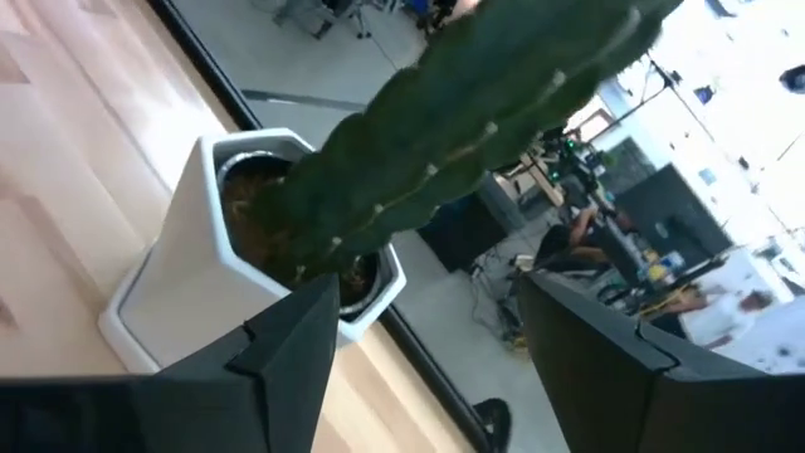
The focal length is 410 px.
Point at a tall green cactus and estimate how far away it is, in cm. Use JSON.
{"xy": [510, 69], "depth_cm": 16.6}
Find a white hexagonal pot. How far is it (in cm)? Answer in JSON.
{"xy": [191, 291], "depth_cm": 19.3}
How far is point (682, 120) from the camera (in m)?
3.25
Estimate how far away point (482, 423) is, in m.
0.47
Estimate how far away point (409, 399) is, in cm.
42.2
